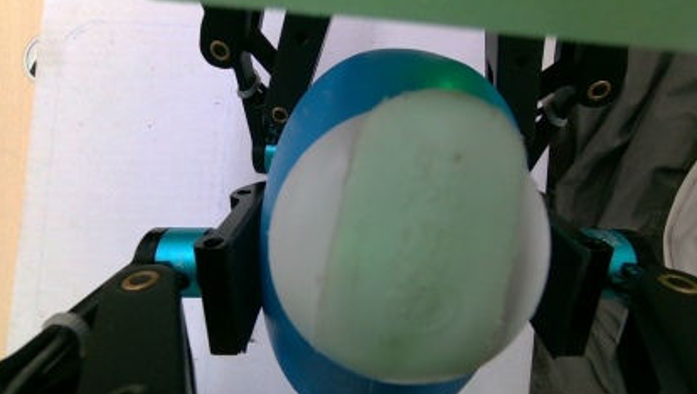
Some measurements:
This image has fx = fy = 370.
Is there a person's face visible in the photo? No, there isn't one.
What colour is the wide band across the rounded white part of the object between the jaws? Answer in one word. Green
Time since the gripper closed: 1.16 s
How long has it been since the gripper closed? It has been 1.16 s since the gripper closed.
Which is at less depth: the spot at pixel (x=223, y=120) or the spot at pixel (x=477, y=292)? spot at pixel (x=477, y=292)
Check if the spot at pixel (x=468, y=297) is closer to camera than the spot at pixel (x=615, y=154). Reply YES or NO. YES
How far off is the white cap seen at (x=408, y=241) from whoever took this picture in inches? 2.4
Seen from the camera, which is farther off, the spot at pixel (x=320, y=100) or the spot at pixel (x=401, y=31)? spot at pixel (x=401, y=31)
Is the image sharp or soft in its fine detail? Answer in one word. Soft
